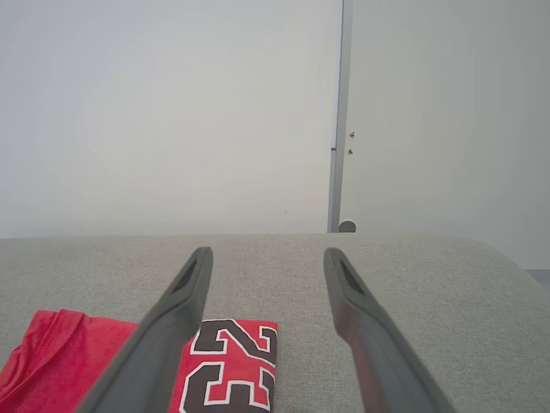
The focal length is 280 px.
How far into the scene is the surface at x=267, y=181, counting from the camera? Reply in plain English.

Depth: 0.643 m.

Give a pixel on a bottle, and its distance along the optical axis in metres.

There isn't a bottle in this view.

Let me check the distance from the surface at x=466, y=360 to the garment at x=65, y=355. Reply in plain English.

Around 0.349 m.

